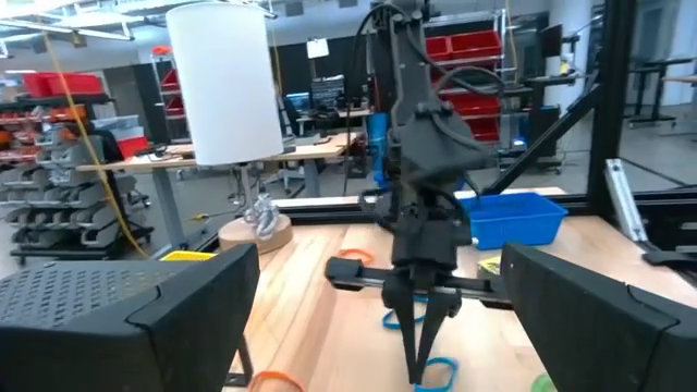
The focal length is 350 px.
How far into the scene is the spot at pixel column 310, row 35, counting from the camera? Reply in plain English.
About 448.5 cm from the camera.
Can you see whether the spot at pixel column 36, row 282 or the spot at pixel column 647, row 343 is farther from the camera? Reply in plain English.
The spot at pixel column 36, row 282 sits farther back.
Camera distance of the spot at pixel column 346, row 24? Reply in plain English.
Approximately 444.9 cm.
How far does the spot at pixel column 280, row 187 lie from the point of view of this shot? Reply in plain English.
Somewhere near 360.1 cm.
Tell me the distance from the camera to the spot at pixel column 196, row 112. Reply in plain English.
The spot at pixel column 196, row 112 sits about 57.6 cm away.
